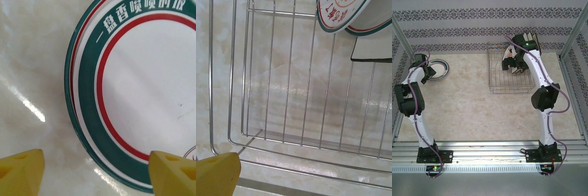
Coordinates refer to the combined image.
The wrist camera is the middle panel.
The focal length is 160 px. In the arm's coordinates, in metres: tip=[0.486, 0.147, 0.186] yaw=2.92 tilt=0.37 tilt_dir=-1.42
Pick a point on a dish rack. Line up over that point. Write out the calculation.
Dish rack: at (310, 102)
Going straight down, the gripper lands at: (332, 110)
Offset right in the image ~ -0.036 m
Offset up in the image ~ 0.011 m
Image right, in the arm's axes = (cos(yaw), sin(yaw)) = (cos(2.92), sin(2.92)) = (-0.976, 0.220)
Image up, in the arm's axes = (-sin(yaw), cos(yaw)) = (-0.220, -0.976)
Move = offset right * image right + offset up * image up = -0.036 * (-0.976, 0.220) + 0.011 * (-0.220, -0.976) = (0.033, -0.019) m
Target = tip + move = (0.486, 0.147) + (0.033, -0.019) = (0.519, 0.128) m
Length of the move = sqrt(0.033**2 + (-0.019)**2) = 0.038 m
Lined up before the move (within 0.02 m)? 0.038 >= 0.02, so no
